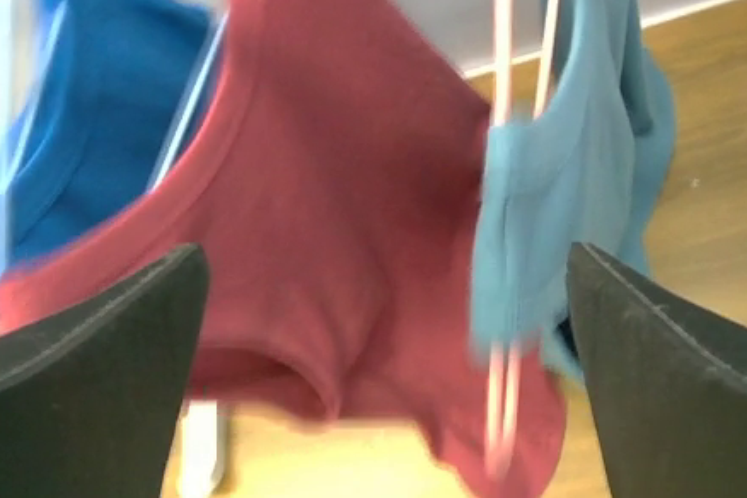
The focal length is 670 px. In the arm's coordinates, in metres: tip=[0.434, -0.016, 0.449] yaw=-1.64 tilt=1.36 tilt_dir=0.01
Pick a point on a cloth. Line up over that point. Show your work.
Cloth: pixel (326, 179)
Going straight down, the gripper lands at: (606, 437)
Offset right in the image ≈ -0.121 m
Offset up in the image ≈ 0.133 m
Image right, in the arm's axes = (cos(yaw), sin(yaw)) = (cos(-1.64), sin(-1.64)) = (-0.069, -0.998)
Image up, in the arm's axes = (-sin(yaw), cos(yaw)) = (0.998, -0.069)
Move = offset right × image right + offset up × image up = -0.121 × (-0.069, -0.998) + 0.133 × (0.998, -0.069) = (0.141, 0.112) m
Target = tip + move = (0.434, -0.016) + (0.141, 0.112) = (0.575, 0.096) m
Length of the move = √(0.141² + 0.112²) = 0.180 m
Lined up to begin with (within 0.02 m)? 0.180 ≥ 0.02, so no
